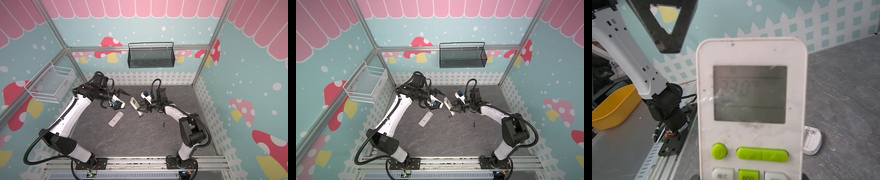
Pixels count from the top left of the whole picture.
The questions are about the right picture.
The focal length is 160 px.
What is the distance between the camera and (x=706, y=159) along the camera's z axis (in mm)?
86

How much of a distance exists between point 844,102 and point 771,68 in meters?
0.384

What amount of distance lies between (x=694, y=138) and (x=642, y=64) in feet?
0.750

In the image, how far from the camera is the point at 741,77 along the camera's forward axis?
0.079 m

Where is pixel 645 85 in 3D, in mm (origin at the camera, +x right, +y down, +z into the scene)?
(-221, -9, 412)

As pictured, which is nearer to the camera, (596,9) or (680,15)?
(680,15)

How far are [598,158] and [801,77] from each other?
0.757 metres

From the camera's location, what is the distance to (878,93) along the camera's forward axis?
34.9 cm

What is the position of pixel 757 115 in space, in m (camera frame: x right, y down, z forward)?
(0.011, 0.012, 0.079)

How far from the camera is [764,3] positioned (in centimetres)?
59.5

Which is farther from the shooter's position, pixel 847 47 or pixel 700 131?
pixel 847 47

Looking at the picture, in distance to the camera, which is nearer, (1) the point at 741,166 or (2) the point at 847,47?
(1) the point at 741,166

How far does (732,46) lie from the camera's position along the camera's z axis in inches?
3.09

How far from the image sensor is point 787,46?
73mm

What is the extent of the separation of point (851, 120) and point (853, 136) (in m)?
0.041

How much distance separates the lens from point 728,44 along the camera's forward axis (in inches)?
3.11

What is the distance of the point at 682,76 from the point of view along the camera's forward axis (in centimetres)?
81.0
